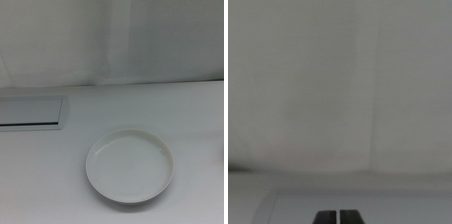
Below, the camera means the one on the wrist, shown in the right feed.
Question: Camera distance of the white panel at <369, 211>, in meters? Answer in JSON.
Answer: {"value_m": 0.521}

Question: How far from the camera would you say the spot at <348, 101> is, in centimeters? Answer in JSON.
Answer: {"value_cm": 48.1}

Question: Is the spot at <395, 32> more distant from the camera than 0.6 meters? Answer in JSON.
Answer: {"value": false}

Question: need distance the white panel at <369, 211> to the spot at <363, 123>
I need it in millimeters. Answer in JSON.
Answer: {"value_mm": 143}

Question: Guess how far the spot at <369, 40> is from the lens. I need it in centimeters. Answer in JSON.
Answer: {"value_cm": 41.7}

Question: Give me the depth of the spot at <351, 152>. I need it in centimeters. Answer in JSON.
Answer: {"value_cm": 54.5}

